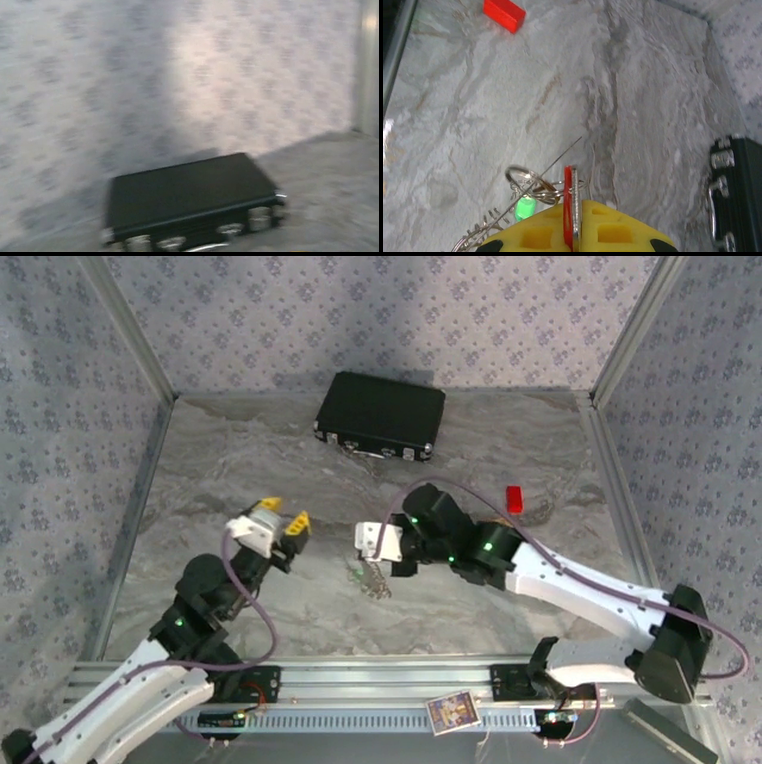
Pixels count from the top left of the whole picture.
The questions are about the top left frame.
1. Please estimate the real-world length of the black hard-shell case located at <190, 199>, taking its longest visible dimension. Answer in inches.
11.2
